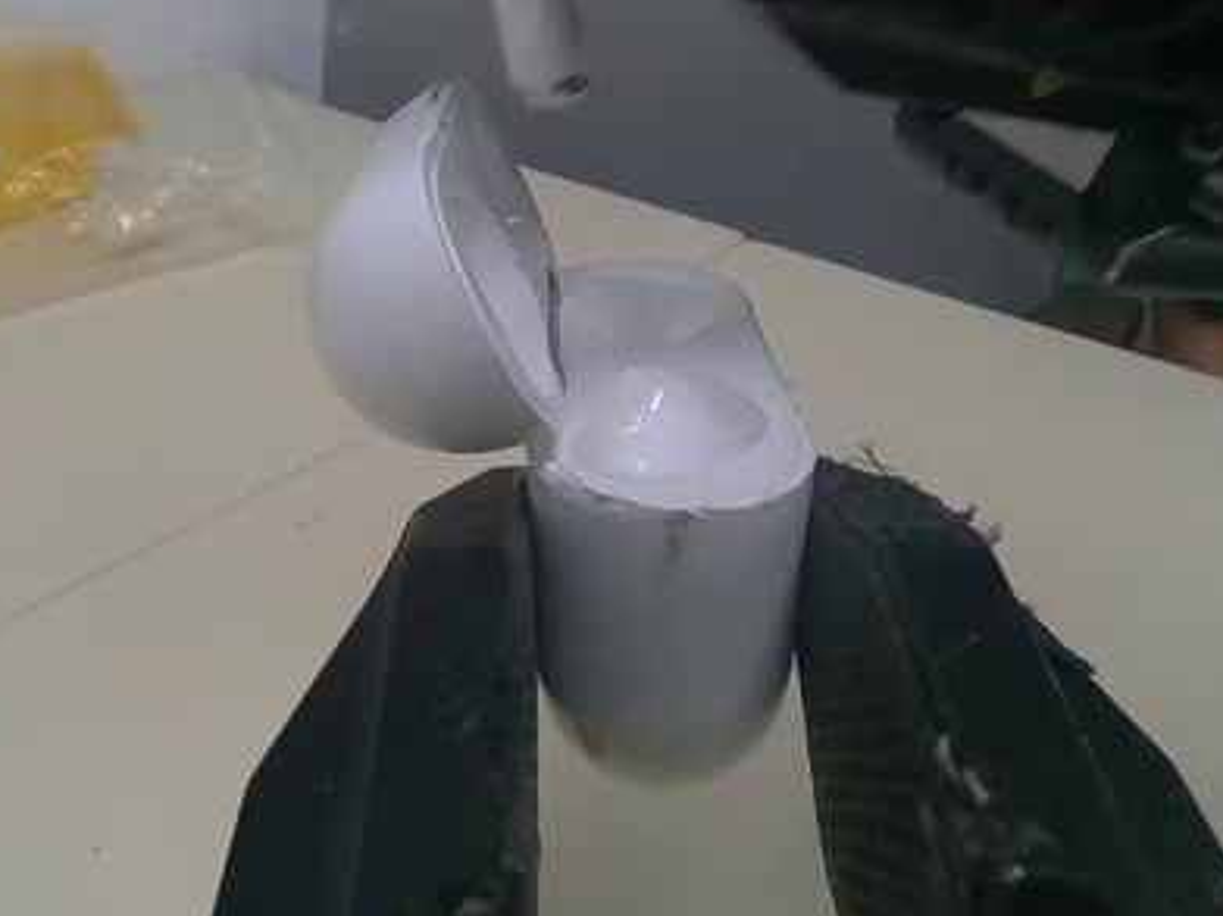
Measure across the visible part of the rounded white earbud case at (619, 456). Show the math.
Physical size ≈ 5.0 cm
Endpoints: (391, 124), (781, 691)
Size in the image = √((781 - 391)² + (691 - 124)²) = 688 px
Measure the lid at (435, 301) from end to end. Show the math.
Physical size ≈ 2.6 cm
Endpoints: (427, 96), (441, 449)
Size in the image = √((441 - 427)² + (449 - 96)²) = 353 px
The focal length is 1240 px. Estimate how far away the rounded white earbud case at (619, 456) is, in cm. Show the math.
Distance from the camera = focal length · physical size / size in the image = 1240 · 5.0 / 688 = 9.0 cm
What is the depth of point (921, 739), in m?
0.064
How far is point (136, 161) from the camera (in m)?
0.522
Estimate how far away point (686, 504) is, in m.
0.078
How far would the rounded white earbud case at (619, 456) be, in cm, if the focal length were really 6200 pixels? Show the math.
Distance from the camera = focal length · physical size / size in the image = 6200 · 5.0 / 688 = 45.1 cm
